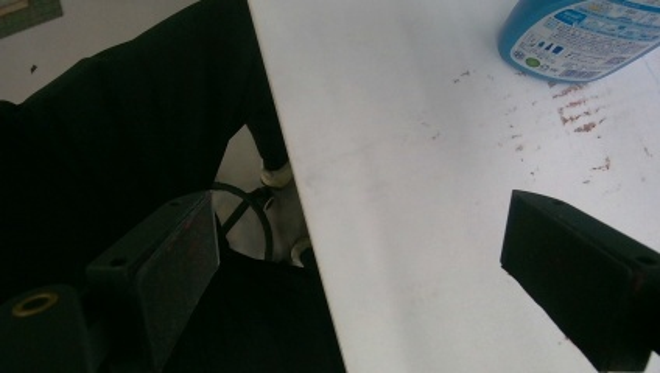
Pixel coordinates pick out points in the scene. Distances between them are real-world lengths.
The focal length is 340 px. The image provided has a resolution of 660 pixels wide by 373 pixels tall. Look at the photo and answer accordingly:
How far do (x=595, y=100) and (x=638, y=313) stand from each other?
0.924 ft

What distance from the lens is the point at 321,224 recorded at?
11.14 inches

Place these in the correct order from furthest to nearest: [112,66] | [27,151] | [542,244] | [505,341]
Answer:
[112,66] > [27,151] > [505,341] > [542,244]

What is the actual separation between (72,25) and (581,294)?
4.631 ft

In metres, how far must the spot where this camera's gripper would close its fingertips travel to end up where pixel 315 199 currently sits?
0.174

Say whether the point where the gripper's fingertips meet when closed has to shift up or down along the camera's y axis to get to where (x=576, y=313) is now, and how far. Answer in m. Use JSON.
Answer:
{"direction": "down", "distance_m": 0.020}

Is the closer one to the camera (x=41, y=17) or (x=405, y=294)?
(x=405, y=294)

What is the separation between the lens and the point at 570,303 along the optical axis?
0.238ft

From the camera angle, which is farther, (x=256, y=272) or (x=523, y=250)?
(x=256, y=272)

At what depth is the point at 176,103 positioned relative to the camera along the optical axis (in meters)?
0.404

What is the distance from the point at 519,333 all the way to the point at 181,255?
277mm

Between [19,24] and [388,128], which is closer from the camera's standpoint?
[388,128]

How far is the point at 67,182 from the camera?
14.15 inches

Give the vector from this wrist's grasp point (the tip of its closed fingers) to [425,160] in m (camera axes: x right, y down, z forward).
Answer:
(0.071, -0.027, 0.168)

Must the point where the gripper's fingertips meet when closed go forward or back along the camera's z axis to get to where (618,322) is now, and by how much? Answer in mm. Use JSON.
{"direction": "back", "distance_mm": 51}

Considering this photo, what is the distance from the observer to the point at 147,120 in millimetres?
395

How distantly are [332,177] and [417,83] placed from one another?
109mm

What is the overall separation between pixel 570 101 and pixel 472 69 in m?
0.082

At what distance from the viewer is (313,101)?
0.294 meters

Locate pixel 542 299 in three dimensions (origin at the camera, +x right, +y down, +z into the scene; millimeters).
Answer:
(52, 28, 82)

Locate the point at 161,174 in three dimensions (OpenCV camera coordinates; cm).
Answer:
(-20.1, -1.3, 40.3)

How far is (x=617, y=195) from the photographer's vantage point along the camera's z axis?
0.264 m

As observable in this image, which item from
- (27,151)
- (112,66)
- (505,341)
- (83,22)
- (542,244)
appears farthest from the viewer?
(83,22)

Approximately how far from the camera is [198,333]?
0.354m

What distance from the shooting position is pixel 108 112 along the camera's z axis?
15.13 inches

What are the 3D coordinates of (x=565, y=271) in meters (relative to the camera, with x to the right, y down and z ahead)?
(0.052, 0.019, 0.073)

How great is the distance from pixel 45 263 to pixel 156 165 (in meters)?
0.144
